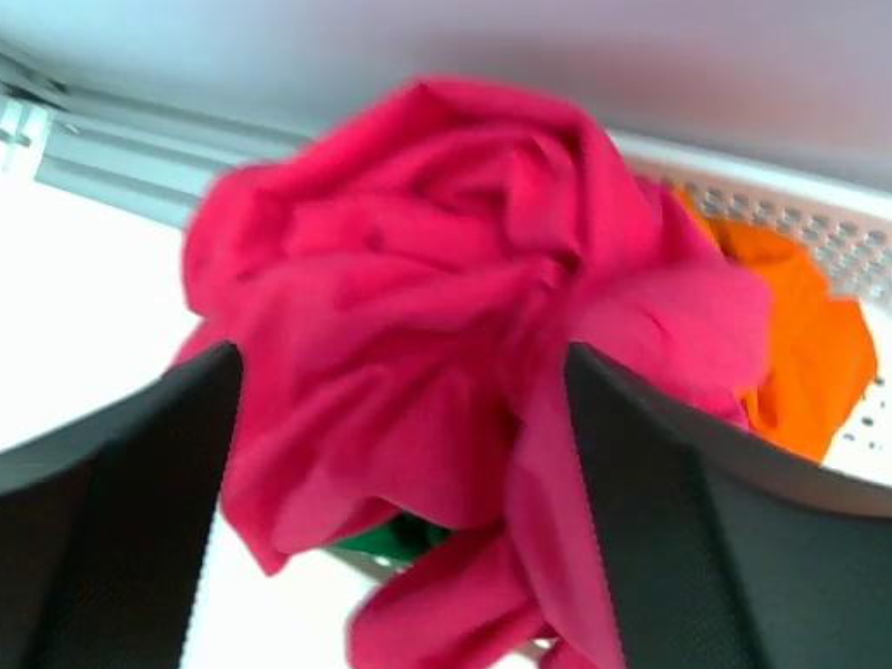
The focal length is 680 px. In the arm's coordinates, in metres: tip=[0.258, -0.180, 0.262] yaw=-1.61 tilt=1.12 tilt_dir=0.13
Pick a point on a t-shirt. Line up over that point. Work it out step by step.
T-shirt: pixel (438, 320)
Going straight down, the gripper lands at: (500, 381)
Error right in the image ≈ -0.021 m
Error up in the image ≈ 0.021 m
Image right, in the arm's axes = (cos(yaw), sin(yaw)) = (cos(-1.61), sin(-1.61)) = (-0.039, -0.999)
Image up, in the arm's axes = (-sin(yaw), cos(yaw)) = (0.999, -0.039)
Move = error right × image right + error up × image up = -0.021 × (-0.039, -0.999) + 0.021 × (0.999, -0.039) = (0.022, 0.020) m
Goal = tip + move = (0.258, -0.180) + (0.022, 0.020) = (0.280, -0.160) m
Distance to move = √(0.022² + 0.020²) = 0.030 m
Lined up already (within 0.02 m)? 0.030 ≥ 0.02, so no
